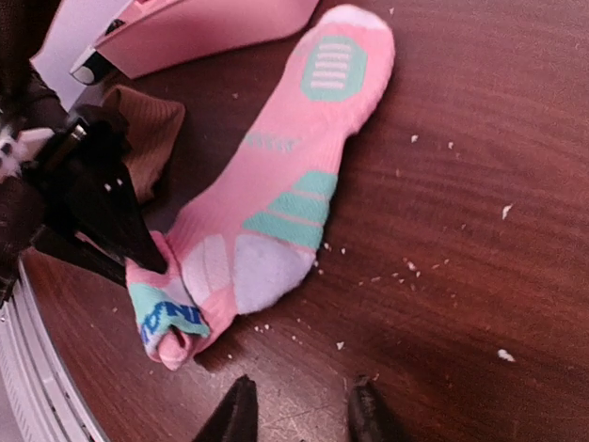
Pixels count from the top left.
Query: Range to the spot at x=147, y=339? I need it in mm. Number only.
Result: 141
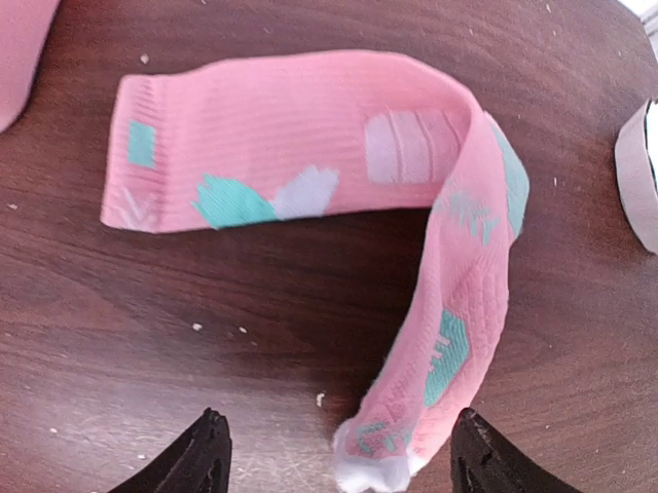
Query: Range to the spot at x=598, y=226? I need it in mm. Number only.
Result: 204
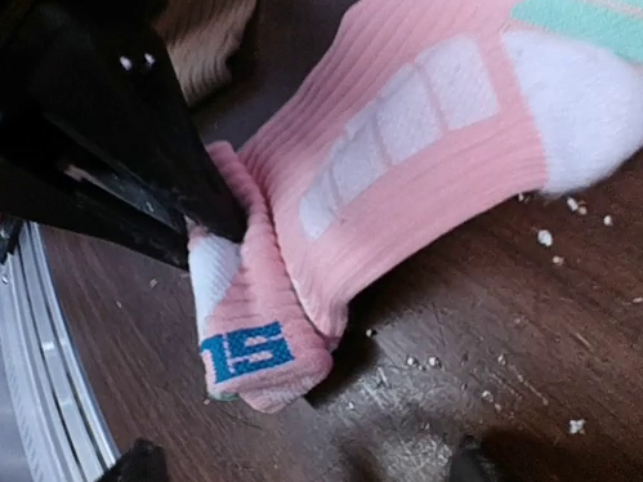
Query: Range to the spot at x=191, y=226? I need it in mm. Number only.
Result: 134
